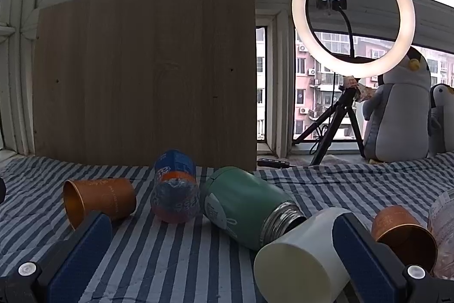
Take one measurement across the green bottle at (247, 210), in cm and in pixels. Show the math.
True span: about 7.1 cm
Opposite edges: (229, 235), (269, 183)
Span in the image = sqrt((269 - 229)^2 + (235 - 183)^2) = 66 px
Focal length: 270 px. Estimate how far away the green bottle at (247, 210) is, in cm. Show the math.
Distance = focal length * true span / span in the image = 270 * 7.1 / 66 = 29.0 cm
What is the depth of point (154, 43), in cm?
52.3
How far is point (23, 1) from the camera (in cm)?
53.7
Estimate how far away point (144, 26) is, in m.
0.520
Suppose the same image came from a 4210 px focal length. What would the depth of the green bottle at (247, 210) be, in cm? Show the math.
Distance = focal length * true span / span in the image = 4210 * 7.1 / 66 = 452.9 cm
